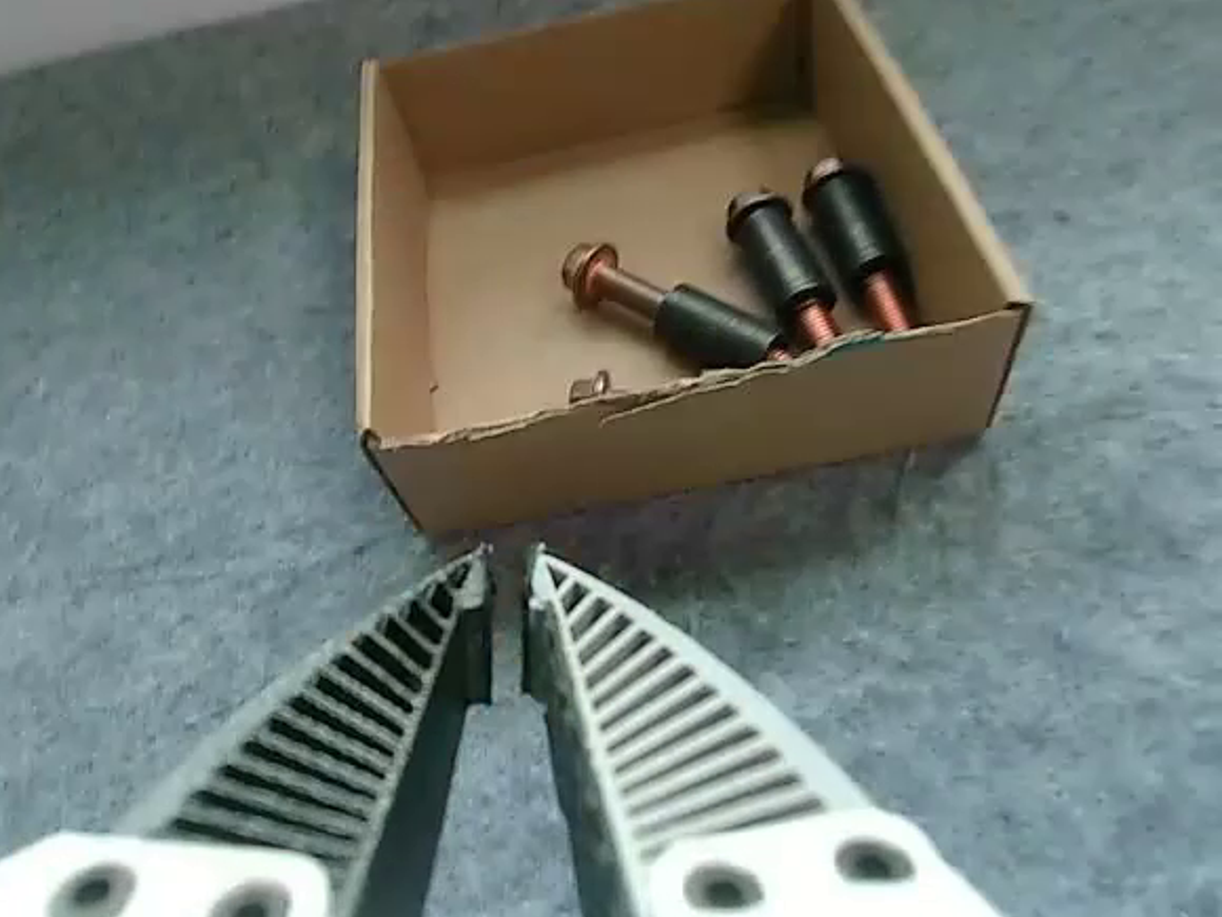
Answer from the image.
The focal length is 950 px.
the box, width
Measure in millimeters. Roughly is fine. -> 151 millimeters
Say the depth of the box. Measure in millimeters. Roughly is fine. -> 228 millimeters
